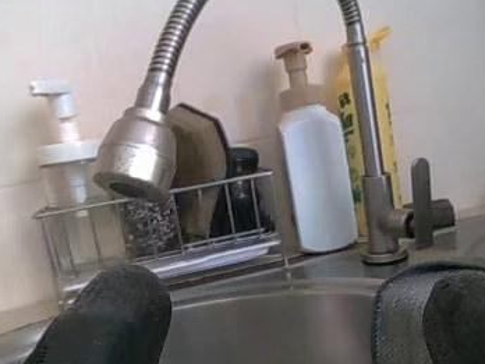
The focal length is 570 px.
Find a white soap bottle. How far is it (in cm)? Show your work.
Pixel: (310, 129)
Edge pixels: (295, 42), (331, 250)
Size in the image = sqrt((331 - 295)**2 + (250 - 42)**2) = 211 px
Actual size ~ 19.0 cm
Distance from the camera = focal length * actual size / size in the image = 570 * 19.0 / 211 = 51.3 cm
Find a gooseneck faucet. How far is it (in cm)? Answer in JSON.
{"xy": [137, 155], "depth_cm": 28.6}
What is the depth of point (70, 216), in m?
0.48
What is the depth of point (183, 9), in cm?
33.3
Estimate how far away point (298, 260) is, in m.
0.52
